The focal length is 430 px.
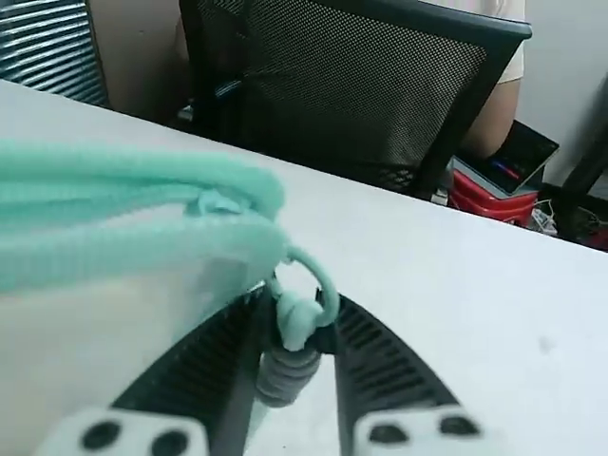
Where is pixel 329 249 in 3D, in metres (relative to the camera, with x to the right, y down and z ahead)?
(0.013, 0.019, 0.387)

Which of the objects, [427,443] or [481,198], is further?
[481,198]

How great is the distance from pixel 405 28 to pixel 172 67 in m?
1.000

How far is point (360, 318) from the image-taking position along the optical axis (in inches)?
4.73

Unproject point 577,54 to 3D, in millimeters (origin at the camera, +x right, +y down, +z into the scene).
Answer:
(947, -628, 1547)

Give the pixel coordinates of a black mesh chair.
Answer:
[351, 86]

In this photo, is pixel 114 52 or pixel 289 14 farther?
pixel 114 52

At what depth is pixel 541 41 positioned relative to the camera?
154.7 cm

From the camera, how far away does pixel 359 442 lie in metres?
0.075

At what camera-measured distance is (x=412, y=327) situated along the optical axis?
34.2cm

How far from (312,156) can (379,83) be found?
180 millimetres

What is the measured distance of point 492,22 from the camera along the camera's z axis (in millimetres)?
514

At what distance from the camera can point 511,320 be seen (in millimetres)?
378

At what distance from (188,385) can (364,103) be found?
0.603 meters

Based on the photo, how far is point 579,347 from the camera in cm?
37.2

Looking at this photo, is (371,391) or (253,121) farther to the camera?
(253,121)

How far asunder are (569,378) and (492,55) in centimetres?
39.3

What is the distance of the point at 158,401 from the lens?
0.084 metres
